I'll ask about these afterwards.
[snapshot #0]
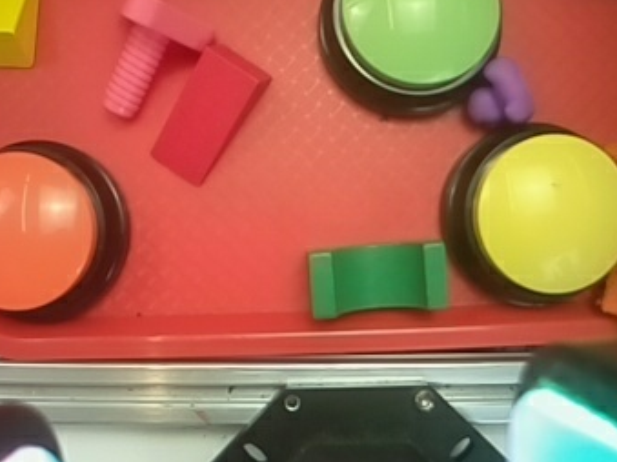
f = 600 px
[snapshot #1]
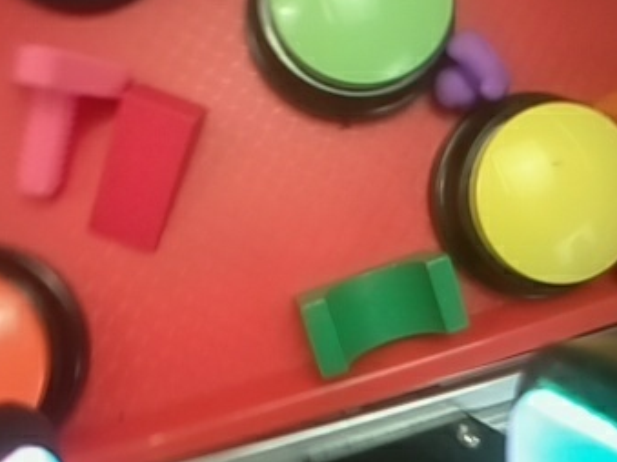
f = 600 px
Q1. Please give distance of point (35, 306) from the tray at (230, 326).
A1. 7.5 cm

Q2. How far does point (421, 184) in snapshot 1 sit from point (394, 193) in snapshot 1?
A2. 1.3 cm

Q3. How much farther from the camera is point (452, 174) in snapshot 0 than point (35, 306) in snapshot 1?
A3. 7.5 cm

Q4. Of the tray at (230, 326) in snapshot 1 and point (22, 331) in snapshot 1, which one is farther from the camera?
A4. The tray at (230, 326) in snapshot 1

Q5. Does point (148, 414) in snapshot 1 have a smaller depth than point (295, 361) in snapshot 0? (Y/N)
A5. Y

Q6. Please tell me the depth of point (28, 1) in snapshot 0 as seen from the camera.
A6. 27.6 cm

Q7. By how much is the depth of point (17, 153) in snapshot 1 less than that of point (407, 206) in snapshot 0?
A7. 5.0 cm

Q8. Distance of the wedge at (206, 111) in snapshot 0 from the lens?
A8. 27.6 cm

